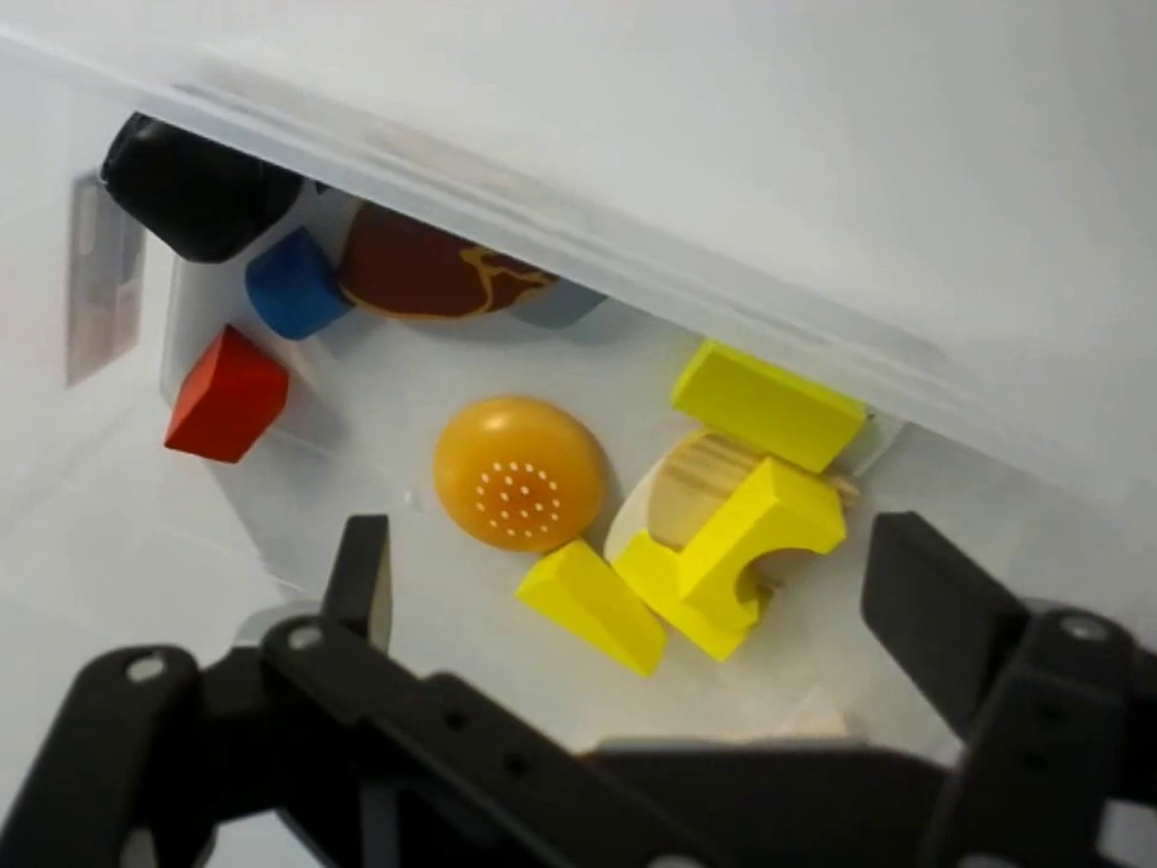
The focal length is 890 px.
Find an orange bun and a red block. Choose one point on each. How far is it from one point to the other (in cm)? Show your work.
Orange bun: pixel (517, 474), depth ~ 35.1 cm
Red block: pixel (230, 395), depth ~ 34.1 cm
Offset in the image plane ~ 11.5 cm
Depth offset = 35.1 - 34.1 = 1.0 cm
Distance = sqrt(offset in the image plane**2 + depth offset**2) = sqrt(11.5**2 + 1.0**2) = 11.5 cm
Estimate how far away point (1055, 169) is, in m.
0.274
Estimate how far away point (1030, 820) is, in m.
0.075
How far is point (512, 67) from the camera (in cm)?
29.1
